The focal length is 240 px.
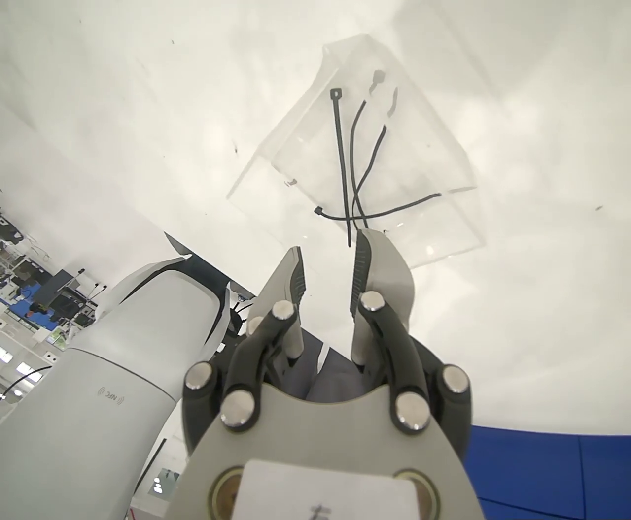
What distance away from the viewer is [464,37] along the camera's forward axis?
0.264 ft

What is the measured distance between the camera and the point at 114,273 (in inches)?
119.55

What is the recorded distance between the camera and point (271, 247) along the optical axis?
222 millimetres

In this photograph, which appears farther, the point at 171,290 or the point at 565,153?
the point at 171,290

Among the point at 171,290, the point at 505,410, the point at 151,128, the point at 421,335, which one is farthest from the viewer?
the point at 171,290

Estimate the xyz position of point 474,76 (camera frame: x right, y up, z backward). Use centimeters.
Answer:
(5.8, 6.7, -8.8)

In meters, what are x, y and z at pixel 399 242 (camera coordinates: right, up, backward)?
(0.052, 0.005, -0.161)

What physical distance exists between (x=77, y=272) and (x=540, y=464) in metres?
5.112

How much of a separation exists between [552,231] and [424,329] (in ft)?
0.461

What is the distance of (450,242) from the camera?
0.146 meters

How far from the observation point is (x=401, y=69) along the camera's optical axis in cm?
9.5

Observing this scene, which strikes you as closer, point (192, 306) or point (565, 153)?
point (565, 153)

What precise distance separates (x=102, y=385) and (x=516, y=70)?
1.802 ft

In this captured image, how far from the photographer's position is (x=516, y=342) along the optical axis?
190 mm

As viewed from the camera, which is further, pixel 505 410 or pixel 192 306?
pixel 192 306

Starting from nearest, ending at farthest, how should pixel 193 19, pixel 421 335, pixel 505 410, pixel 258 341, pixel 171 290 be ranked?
pixel 258 341 → pixel 193 19 → pixel 421 335 → pixel 505 410 → pixel 171 290

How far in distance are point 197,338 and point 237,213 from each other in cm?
36.2

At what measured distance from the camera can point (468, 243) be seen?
0.142 metres

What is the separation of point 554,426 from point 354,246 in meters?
0.381

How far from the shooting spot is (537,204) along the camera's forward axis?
11.1 centimetres

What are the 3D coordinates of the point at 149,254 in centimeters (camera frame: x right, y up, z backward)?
(-168.8, -5.2, -221.6)

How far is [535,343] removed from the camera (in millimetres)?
183

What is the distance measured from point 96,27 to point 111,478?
0.520 meters
